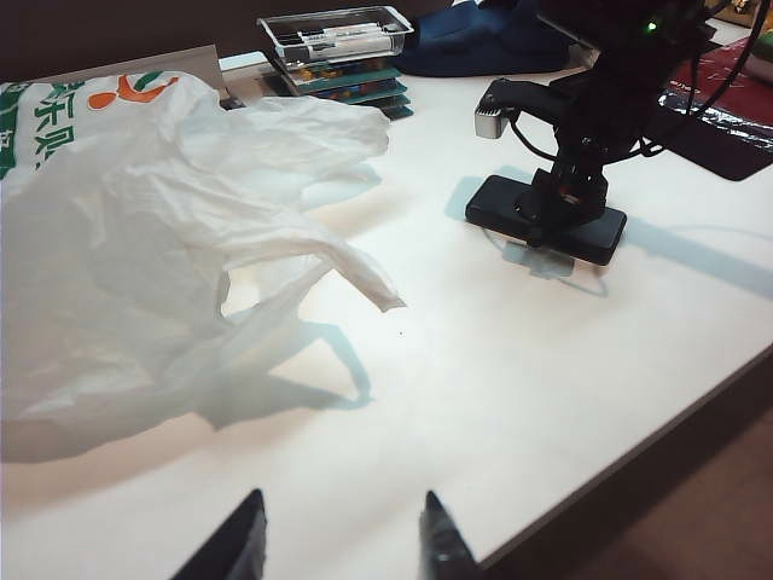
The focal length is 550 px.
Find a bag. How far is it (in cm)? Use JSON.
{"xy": [143, 192], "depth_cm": 27.4}
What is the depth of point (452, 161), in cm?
61.6
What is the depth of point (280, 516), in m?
0.32
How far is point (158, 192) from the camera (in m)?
0.27
